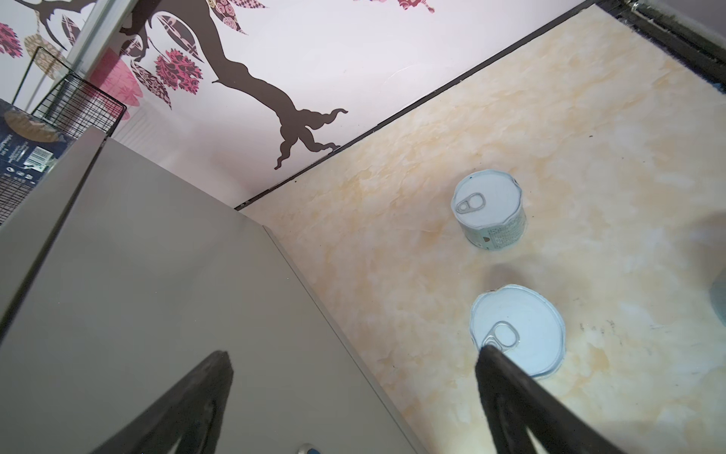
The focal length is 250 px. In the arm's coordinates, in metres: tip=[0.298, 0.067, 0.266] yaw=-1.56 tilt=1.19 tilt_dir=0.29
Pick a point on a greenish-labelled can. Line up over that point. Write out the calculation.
Greenish-labelled can: pixel (489, 212)
Spot straight below the gripper: (485, 395)
Error right in the picture ~ 0.063 m
Error up in the picture ~ 0.156 m
Picture right, in the arm's axes = (cos(yaw), sin(yaw)) = (cos(-1.56), sin(-1.56)) = (0.011, -1.000)
Picture up, in the arm's axes = (-sin(yaw), cos(yaw)) = (1.000, 0.011)
Move = error right * picture right + error up * picture up = 0.063 * (0.011, -1.000) + 0.156 * (1.000, 0.011) = (0.157, -0.061) m
Target = tip + move = (0.298, 0.067) + (0.157, -0.061) = (0.455, 0.006) m
Distance to move = sqrt(0.157**2 + (-0.061)**2) = 0.168 m
Lined up before the move (within 0.02 m)? 0.168 >= 0.02, so no
